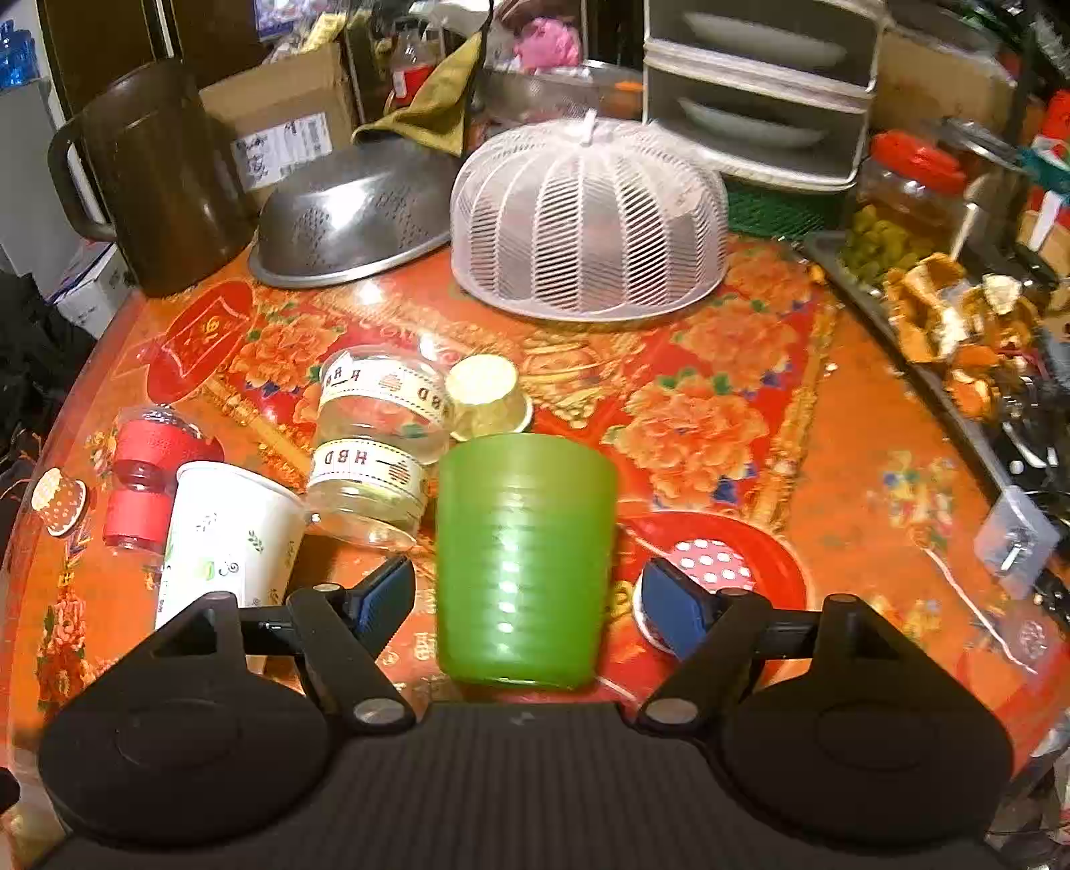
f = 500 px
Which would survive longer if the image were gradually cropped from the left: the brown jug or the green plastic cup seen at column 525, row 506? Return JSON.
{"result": "the green plastic cup"}
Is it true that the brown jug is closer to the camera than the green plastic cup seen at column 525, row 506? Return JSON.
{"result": "no"}
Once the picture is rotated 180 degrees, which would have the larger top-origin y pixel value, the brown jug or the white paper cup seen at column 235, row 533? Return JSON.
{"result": "the brown jug"}
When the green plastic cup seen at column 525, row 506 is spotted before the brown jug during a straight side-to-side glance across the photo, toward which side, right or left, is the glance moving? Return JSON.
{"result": "left"}
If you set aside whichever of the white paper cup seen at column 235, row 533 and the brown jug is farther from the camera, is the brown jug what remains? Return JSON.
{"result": "no"}
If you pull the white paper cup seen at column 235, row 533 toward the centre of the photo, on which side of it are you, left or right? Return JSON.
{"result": "right"}
